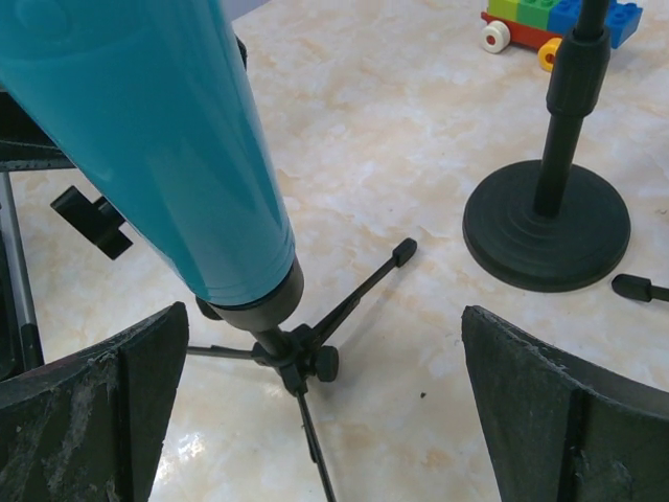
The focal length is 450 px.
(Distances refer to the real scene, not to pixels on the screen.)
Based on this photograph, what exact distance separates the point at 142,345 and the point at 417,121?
1.189 feet

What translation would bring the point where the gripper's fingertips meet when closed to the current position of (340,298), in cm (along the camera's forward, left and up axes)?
(18.3, -0.7, -1.3)

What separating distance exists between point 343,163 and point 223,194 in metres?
0.333

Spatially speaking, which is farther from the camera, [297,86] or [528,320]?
[297,86]

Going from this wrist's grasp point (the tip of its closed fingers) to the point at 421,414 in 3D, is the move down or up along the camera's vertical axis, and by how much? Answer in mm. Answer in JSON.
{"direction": "down", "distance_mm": 78}

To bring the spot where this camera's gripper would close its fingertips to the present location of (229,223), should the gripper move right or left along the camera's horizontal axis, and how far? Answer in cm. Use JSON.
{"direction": "left", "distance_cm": 1.9}

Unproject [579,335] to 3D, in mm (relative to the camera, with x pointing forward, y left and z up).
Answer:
(278, -153, -52)

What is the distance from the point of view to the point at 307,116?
1.514 ft

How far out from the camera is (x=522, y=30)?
42.8 centimetres

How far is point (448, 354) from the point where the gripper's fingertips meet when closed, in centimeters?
16.7

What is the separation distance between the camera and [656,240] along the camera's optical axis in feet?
0.989

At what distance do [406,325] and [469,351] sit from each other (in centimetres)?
16.9

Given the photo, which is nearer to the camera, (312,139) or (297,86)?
(312,139)

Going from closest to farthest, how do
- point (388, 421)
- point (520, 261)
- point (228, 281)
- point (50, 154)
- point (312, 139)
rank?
point (228, 281)
point (50, 154)
point (388, 421)
point (520, 261)
point (312, 139)

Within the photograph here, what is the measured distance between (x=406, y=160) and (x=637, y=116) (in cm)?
19.0

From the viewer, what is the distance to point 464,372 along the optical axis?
28.1 centimetres

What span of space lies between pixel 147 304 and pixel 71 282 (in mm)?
91

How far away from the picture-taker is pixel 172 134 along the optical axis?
7.3 centimetres

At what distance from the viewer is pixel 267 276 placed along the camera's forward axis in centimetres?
11.4

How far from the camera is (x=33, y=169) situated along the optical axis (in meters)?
0.131

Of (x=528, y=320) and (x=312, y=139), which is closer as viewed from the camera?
(x=528, y=320)

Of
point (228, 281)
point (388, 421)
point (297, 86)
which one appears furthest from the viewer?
point (297, 86)

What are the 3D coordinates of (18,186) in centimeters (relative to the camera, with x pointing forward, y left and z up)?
(51.0, 35.9, 7.3)

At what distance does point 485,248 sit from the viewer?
1.029 feet

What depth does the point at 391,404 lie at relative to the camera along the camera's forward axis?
281 millimetres

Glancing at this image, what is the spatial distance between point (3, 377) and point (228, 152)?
0.374 metres

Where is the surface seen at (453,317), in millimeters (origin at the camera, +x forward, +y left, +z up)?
(304, -80, -45)
